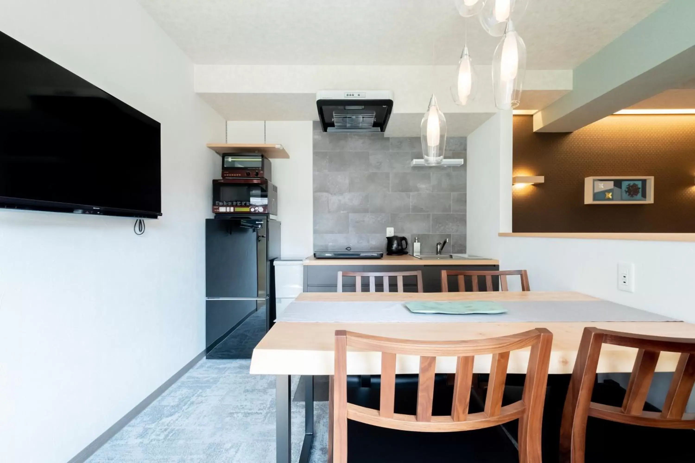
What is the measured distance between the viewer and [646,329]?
1.15 metres

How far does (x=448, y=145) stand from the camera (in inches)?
145

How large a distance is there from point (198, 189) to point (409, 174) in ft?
6.91

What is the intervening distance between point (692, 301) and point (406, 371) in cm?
114

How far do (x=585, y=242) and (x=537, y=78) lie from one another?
65.1 inches

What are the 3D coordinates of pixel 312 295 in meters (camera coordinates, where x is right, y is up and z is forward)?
(-0.18, -0.34, 1.81)

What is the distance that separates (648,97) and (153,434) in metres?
3.95

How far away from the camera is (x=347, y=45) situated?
250cm

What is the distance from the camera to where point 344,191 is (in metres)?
3.67

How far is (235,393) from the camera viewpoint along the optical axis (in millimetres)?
2289

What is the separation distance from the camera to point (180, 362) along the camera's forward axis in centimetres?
253

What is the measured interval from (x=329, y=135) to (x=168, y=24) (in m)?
1.75

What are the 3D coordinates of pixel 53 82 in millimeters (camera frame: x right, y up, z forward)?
(-1125, 570, 1299)

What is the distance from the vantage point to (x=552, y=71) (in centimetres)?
281

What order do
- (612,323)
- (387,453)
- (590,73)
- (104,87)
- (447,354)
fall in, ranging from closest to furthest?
(447,354)
(387,453)
(612,323)
(104,87)
(590,73)

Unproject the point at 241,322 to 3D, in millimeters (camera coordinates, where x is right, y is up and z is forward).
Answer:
(-930, -804, 2982)

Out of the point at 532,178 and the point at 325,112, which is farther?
the point at 532,178

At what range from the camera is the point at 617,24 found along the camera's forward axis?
220 cm

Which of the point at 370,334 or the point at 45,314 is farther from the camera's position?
the point at 45,314

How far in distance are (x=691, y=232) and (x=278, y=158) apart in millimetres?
4550

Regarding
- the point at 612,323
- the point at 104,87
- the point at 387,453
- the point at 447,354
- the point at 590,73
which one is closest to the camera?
the point at 447,354

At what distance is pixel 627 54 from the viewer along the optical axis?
7.44ft

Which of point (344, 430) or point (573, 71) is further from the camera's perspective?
point (573, 71)
